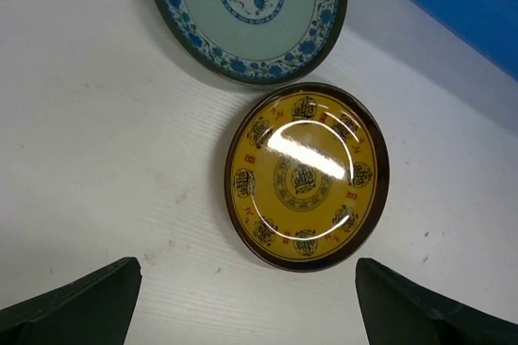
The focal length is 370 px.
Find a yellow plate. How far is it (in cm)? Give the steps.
Pixel: (307, 172)
Edge pixels: (307, 83), (307, 271)
Span in the image = 271 - 83 = 188 px
True span ~ 14.9 cm
Depth = focal length * true span / span in the image = 370 * 14.9 / 188 = 29.3 cm
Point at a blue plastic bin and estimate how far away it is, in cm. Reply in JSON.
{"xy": [516, 27], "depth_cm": 29.4}
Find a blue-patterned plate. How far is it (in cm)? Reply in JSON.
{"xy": [260, 38], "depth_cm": 27.2}
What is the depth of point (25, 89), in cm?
22.3
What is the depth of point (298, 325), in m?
0.331
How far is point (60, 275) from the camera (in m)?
0.248
